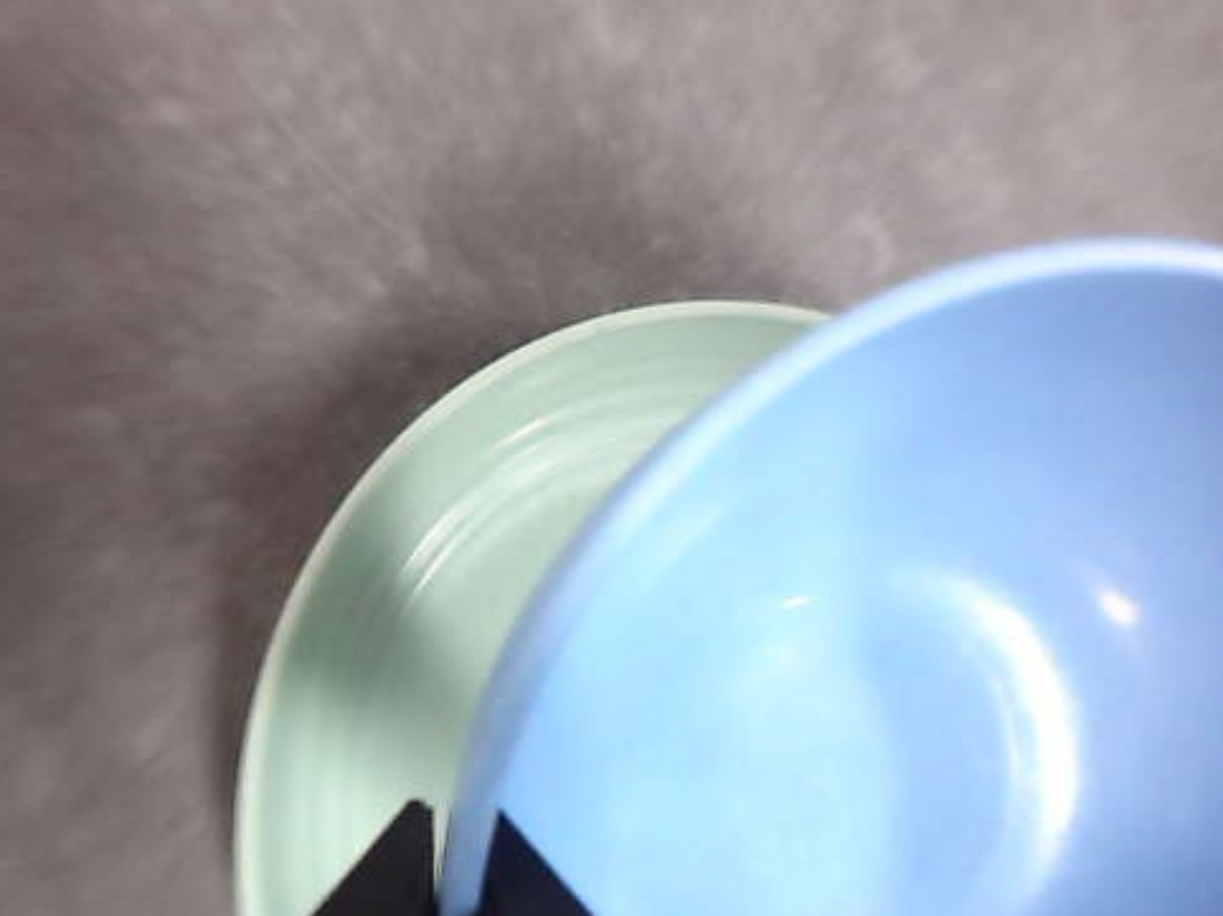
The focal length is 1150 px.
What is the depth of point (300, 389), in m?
0.235
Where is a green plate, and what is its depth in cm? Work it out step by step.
Pixel: (425, 567)
Opposite edges: (236, 877), (660, 304)
Apparent span = √((660 - 236)² + (877 - 304)²) = 713 px
Actual span ≈ 13.3 cm
Depth = focal length × actual span / apparent span = 1150 × 13.3 / 713 = 21.5 cm
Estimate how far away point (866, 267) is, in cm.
27.0
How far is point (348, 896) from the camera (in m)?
0.098
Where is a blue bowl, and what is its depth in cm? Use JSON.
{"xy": [866, 719], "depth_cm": 15.4}
